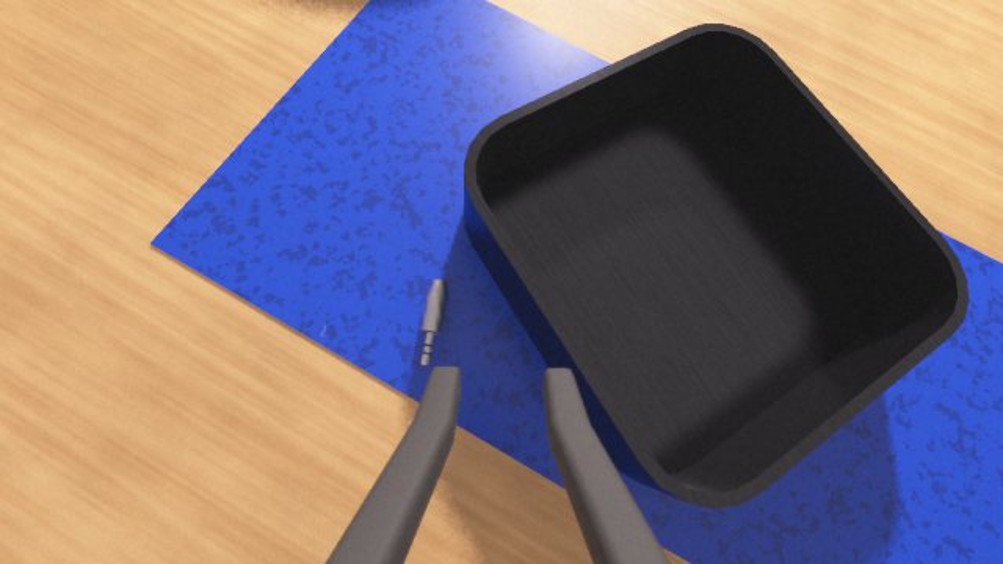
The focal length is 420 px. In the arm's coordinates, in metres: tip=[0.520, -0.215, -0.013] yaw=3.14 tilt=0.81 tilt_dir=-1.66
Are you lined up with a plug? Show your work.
Plug: at (433, 315)
Where the gripper would land if lowered vertically: (489, 389)
Error right in the image ≈ -0.024 m
Error up in the image ≈ 0.029 m
Image right, in the arm's axes = (cos(yaw), sin(yaw)) = (cos(3.14), sin(3.14)) = (-1.000, 0.002)
Image up, in the arm's axes = (-sin(yaw), cos(yaw)) = (-0.002, -1.000)
Move = error right * image right + error up * image up = -0.024 * (-1.000, 0.002) + 0.029 * (-0.002, -1.000) = (0.024, -0.029) m
Target = tip + move = (0.520, -0.215) + (0.024, -0.029) = (0.544, -0.244) m
Length of the move = sqrt(0.024^2 + (-0.029)^2) = 0.038 m
Lined up (within 0.02 m)? 0.038 >= 0.02, so no
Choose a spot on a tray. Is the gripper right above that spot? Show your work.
Tray: at (707, 260)
Where the gripper would land if lowered vertically: (489, 389)
Error right in the image ≈ 0.104 m
Error up in the image ≈ 0.061 m
Image right, in the arm's axes = (cos(yaw), sin(yaw)) = (cos(3.14), sin(3.14)) = (-1.000, 0.002)
Image up, in the arm's axes = (-sin(yaw), cos(yaw)) = (-0.002, -1.000)
Move = error right * image right + error up * image up = 0.104 * (-1.000, 0.002) + 0.061 * (-0.002, -1.000) = (-0.104, -0.061) m
Target = tip + move = (0.520, -0.215) + (-0.104, -0.061) = (0.416, -0.276) m
Length of the move = sqrt((-0.104)^2 + (-0.061)^2) = 0.121 m
Lined up (within 0.02 m)? 0.121 >= 0.02, so no
